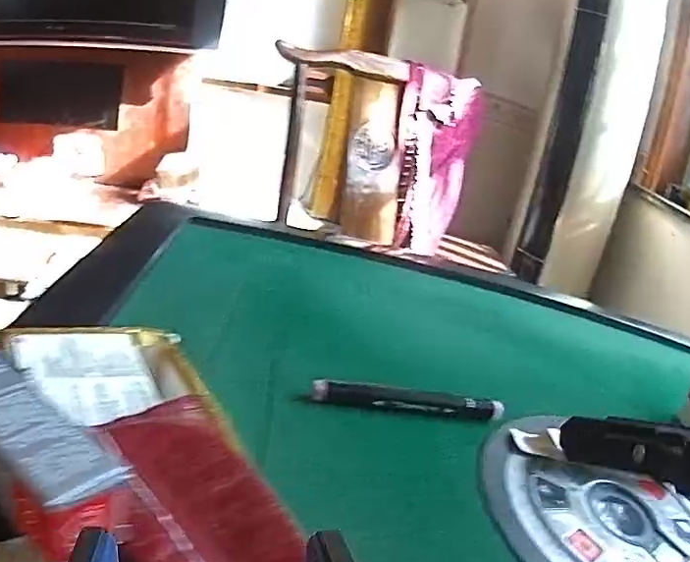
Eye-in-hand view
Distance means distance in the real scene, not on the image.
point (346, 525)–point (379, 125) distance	1068 mm
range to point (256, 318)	512 mm
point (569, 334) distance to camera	684 mm
